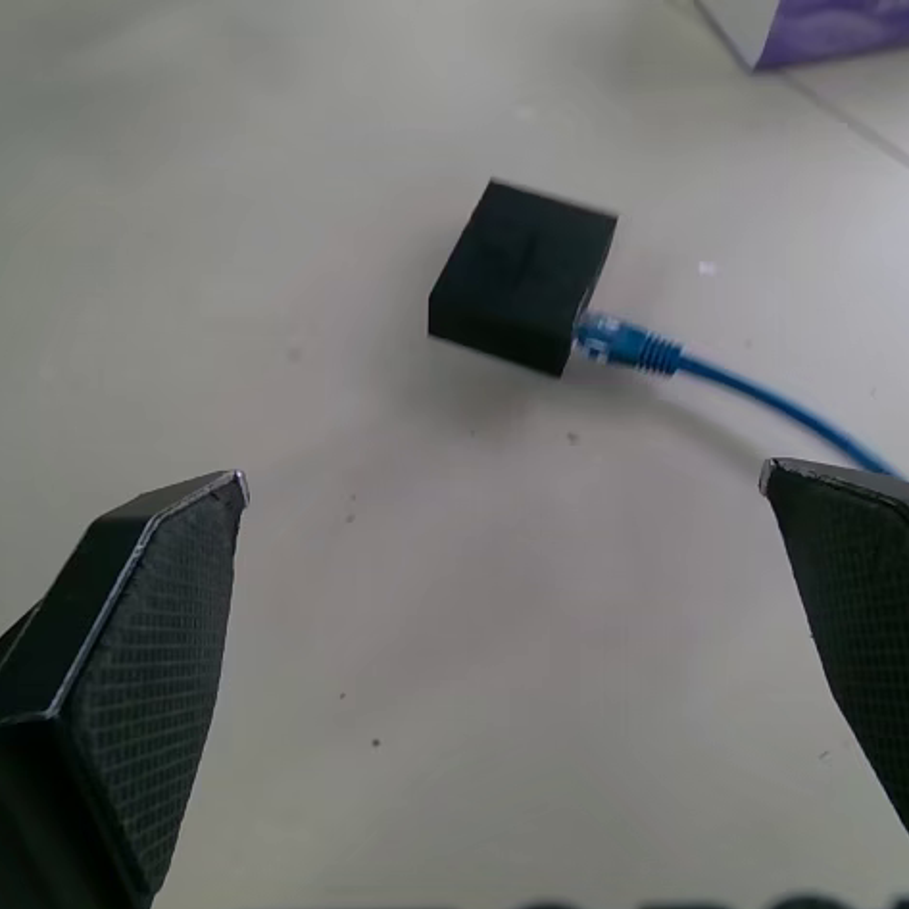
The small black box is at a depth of 224 mm.
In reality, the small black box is 43 mm wide.
